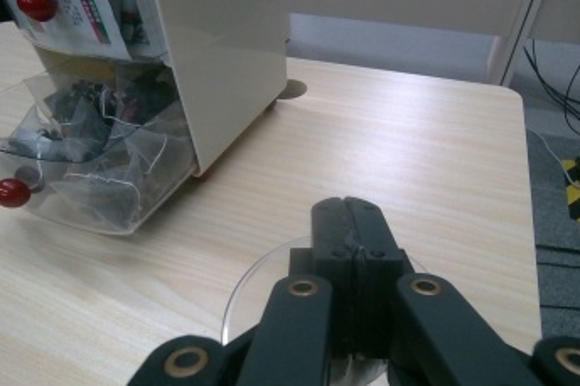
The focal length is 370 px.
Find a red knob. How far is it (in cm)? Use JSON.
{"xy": [12, 191], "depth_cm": 20.6}
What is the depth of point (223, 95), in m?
0.275
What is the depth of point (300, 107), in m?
0.383
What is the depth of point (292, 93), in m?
0.405
